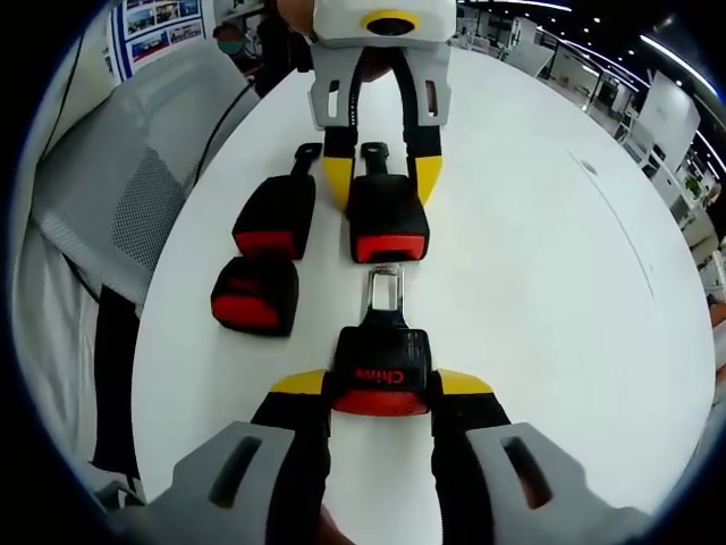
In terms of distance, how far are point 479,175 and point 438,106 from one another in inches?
4.90

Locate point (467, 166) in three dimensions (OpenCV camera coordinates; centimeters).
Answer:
(11.5, -12.3, 24.5)

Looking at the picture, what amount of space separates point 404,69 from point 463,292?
0.166 meters

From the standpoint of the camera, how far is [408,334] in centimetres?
12.3

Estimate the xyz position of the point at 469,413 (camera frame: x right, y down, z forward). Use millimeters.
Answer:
(36, 52, 71)

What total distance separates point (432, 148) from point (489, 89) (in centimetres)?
54.4

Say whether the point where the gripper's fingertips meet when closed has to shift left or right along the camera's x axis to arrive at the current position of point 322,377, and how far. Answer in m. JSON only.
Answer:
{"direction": "left", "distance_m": 0.024}

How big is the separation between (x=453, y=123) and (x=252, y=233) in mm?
333

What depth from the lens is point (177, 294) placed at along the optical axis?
15.3 cm

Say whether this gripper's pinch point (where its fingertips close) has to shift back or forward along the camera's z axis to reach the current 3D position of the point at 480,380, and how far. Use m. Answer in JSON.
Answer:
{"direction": "back", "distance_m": 0.035}

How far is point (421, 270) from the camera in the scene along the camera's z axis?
170 mm

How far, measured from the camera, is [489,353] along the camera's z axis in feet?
0.454

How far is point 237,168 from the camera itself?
0.238 meters

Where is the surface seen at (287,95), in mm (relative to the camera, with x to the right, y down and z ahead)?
(-163, -351, 367)

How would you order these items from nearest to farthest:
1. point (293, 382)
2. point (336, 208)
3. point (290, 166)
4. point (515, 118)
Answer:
point (293, 382) → point (336, 208) → point (290, 166) → point (515, 118)

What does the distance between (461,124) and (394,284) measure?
30.8cm

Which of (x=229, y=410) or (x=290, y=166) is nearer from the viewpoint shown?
(x=229, y=410)

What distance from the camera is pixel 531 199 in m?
0.224

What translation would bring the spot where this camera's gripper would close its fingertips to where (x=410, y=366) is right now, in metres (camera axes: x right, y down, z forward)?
(0.016, -0.015, -0.014)

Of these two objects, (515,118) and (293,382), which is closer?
(293,382)

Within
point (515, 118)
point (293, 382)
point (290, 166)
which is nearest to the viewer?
point (293, 382)

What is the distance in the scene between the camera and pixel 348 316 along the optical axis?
0.152m

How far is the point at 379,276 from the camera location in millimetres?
164

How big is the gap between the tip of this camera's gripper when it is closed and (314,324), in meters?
0.053

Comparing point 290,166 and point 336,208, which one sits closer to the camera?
point 336,208

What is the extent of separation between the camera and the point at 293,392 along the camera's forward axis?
0.083 meters

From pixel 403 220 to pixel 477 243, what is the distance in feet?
0.247
